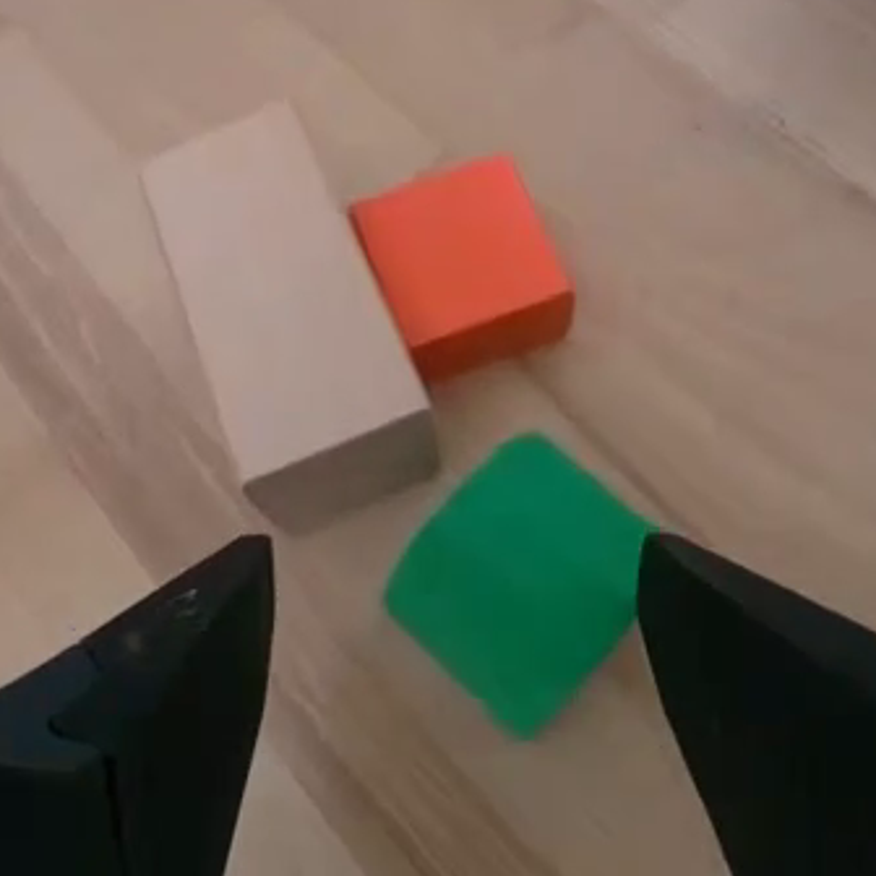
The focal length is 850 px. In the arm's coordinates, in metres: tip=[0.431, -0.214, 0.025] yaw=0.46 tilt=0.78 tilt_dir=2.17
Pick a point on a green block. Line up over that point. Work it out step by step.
Green block: at (517, 585)
Spot straight below the gripper: (454, 597)
Error right in the image ≈ 0.008 m
Error up in the image ≈ 0.000 m
Image right, in the arm's axes = (cos(yaw), sin(yaw)) = (cos(0.46), sin(0.46)) = (0.896, 0.444)
Image up, in the arm's axes = (-sin(yaw), cos(yaw)) = (-0.444, 0.896)
Move = error right × image right + error up × image up = 0.008 × (0.896, 0.444) + 0.000 × (-0.444, 0.896) = (0.007, 0.004) m
New position = tip + move = (0.431, -0.214) + (0.007, 0.004) = (0.438, -0.210) m
Distance to move = √(0.007² + 0.004²) = 0.008 m
Lined up to begin with (within 0.02 m)? 0.008 < 0.02, so yes
